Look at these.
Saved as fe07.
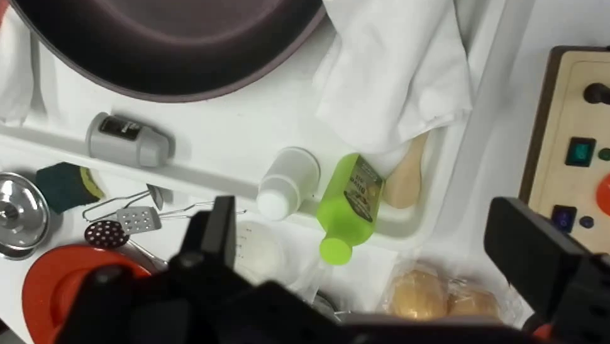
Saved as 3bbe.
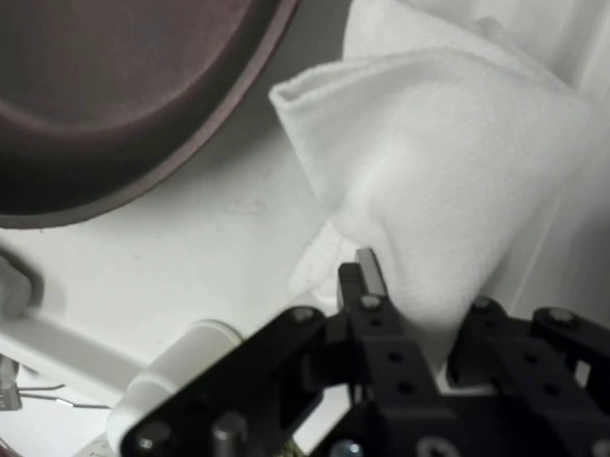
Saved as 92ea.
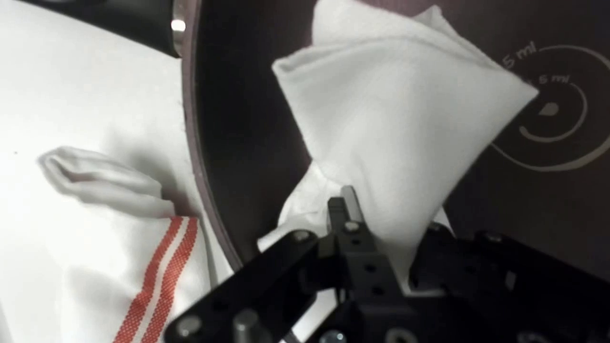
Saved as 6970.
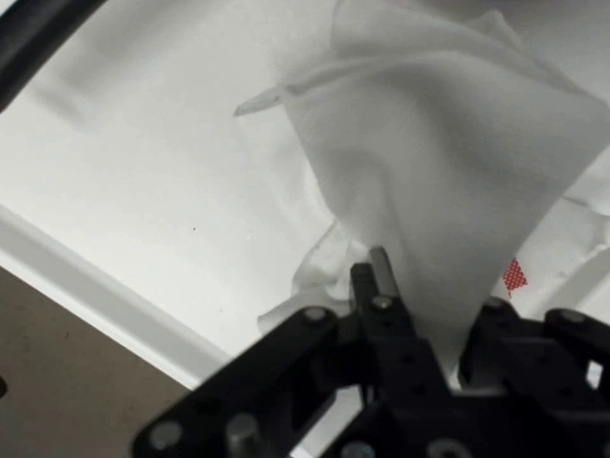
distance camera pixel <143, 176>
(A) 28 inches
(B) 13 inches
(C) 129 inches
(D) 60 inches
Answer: B
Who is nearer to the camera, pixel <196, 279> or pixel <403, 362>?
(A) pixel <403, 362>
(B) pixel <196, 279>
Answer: A
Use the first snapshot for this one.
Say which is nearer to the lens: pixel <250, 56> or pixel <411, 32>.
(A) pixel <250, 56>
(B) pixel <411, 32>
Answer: B
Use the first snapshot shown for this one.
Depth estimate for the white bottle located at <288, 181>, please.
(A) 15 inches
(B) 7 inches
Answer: A
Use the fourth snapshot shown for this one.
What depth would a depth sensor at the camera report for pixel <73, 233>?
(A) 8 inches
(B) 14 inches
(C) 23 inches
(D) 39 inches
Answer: B
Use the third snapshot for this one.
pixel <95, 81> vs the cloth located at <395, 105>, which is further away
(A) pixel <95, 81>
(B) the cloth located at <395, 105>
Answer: A
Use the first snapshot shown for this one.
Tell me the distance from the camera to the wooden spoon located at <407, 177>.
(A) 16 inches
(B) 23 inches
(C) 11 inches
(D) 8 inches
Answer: A
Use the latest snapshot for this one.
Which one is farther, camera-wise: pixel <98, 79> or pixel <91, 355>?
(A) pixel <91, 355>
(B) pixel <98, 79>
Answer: A
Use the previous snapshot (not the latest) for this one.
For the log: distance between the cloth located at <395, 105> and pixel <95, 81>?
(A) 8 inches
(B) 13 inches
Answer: A
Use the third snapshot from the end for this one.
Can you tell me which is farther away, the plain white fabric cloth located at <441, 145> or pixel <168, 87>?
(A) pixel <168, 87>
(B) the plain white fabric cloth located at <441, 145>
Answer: A
